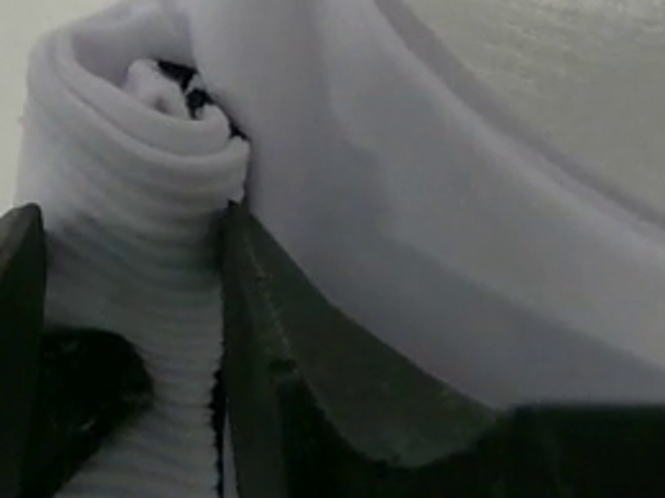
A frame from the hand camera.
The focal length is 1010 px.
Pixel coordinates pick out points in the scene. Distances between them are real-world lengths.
[request] Give me the direct distance from the spot at x=350, y=103 to the spot at x=358, y=247.
[reply] 0.9 inches
[request] Tell me the distance from the viewpoint to the spot at x=93, y=396.
[reply] 6.0 inches
[request] Would you say the spot at x=373, y=435 is behind the spot at x=358, y=247, depth-wise, from the camera's view?
[reply] Nope
[request] distance camera the spot at x=396, y=80
[reply] 5.8 inches
[request] depth from camera for the spot at x=442, y=250
[reply] 5.9 inches
